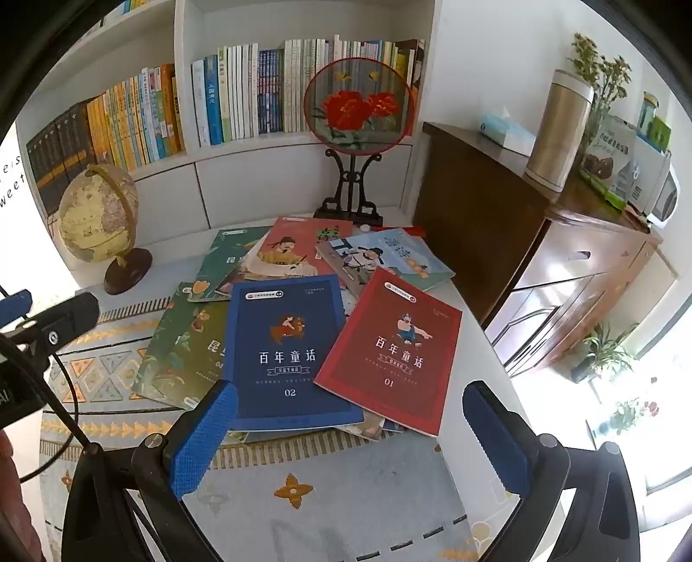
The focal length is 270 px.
**Question:** need distance the point at (x=149, y=390) to the point at (x=359, y=94)
[A] 113.9 cm [B] 81.1 cm [C] 57.7 cm [D] 160.1 cm
**Answer:** [C]

**Question:** What distance separates the point at (x=385, y=335) from the camera?
[A] 19.5 cm [B] 35.6 cm
**Answer:** [B]

**Question:** what is distance between the point at (x=324, y=357) and the point at (x=385, y=335)
[A] 4.3 cm [B] 2.1 cm [C] 1.0 cm [D] 8.9 cm
**Answer:** [D]

**Question:** Which is closer to where the photo was taken from, the point at (x=385, y=139) or the point at (x=339, y=460)?
[A] the point at (x=385, y=139) [B] the point at (x=339, y=460)
**Answer:** [B]

**Question:** For this image, determine the depth of the point at (x=324, y=357).
[A] 22.3 cm [B] 32.4 cm [C] 47.1 cm
**Answer:** [B]

**Question:** How far is the point at (x=492, y=288) from where the picture was taken?
[A] 72.9 cm [B] 131.3 cm [C] 40.4 cm [D] 236.5 cm
**Answer:** [C]

